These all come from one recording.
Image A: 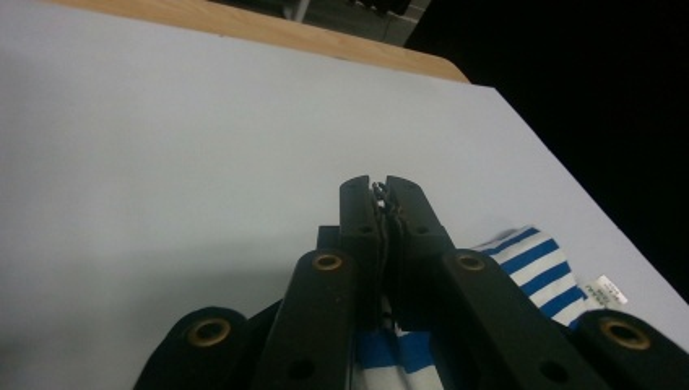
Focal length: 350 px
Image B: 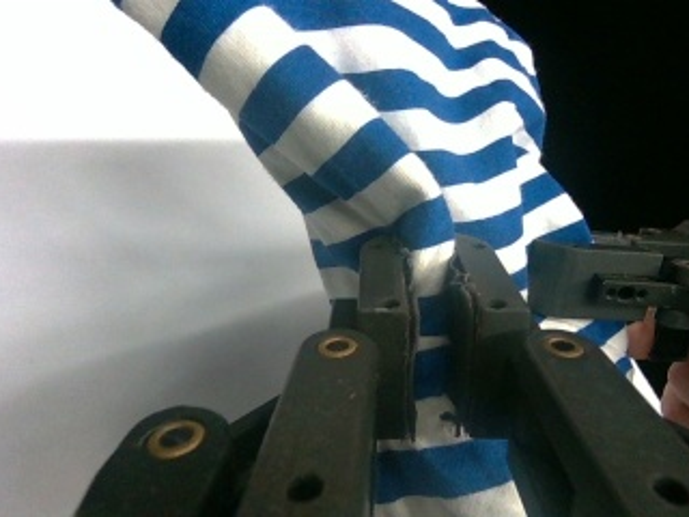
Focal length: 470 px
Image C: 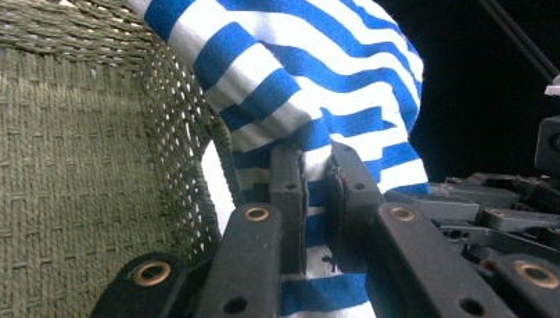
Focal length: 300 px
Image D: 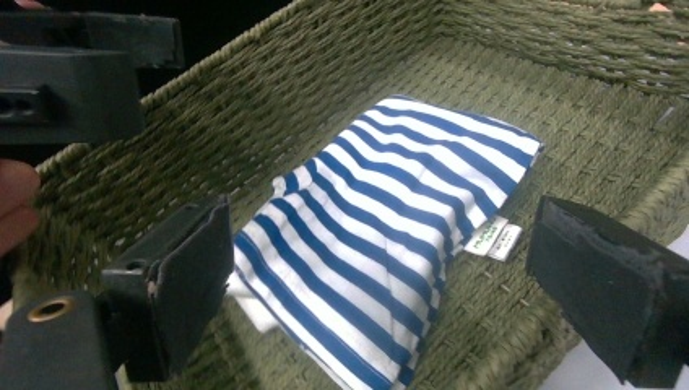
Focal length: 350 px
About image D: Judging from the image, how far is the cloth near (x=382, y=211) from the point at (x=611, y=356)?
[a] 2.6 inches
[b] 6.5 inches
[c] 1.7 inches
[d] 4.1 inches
b
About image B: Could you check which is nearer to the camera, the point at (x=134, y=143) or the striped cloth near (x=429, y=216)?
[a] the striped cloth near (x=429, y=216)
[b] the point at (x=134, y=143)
a
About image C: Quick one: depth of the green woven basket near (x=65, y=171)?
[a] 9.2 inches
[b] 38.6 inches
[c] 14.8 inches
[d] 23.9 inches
a
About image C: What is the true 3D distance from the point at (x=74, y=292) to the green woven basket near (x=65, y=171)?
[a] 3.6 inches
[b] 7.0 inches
a
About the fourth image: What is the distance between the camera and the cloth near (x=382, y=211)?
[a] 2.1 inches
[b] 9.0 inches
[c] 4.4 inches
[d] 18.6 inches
b
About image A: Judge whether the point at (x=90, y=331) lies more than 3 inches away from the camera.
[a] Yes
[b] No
a
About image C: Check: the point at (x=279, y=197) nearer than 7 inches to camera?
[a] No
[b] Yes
b
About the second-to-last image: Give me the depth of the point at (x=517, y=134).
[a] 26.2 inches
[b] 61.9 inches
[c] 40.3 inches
c
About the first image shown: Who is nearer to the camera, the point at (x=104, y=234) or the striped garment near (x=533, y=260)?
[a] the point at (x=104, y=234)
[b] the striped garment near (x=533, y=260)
a
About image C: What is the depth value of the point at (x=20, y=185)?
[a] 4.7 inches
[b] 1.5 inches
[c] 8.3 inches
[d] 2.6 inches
c
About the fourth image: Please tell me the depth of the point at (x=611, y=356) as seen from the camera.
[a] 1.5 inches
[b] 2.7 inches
b
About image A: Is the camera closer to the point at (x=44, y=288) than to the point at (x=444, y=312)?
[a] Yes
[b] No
b
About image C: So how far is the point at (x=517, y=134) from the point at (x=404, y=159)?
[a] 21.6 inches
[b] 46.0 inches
b
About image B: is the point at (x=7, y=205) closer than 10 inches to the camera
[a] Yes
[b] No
a
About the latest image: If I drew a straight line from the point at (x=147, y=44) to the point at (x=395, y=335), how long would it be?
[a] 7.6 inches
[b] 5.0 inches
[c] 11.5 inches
a
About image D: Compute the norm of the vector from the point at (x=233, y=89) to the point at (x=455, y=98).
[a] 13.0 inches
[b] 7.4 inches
b
